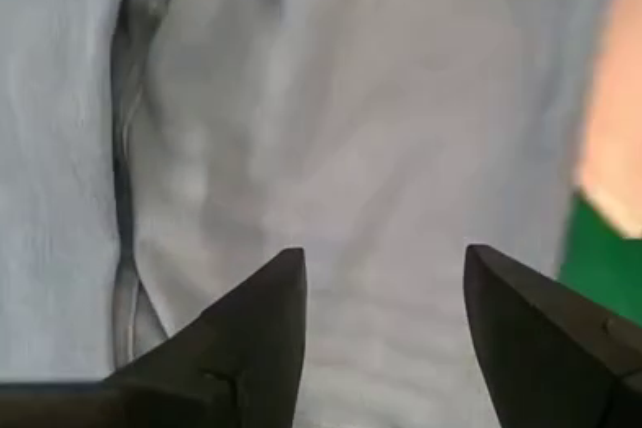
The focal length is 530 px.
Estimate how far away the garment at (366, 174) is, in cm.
28.0
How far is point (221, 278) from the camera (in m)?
0.269
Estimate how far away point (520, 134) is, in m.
0.284
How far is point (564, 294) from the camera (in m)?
0.079
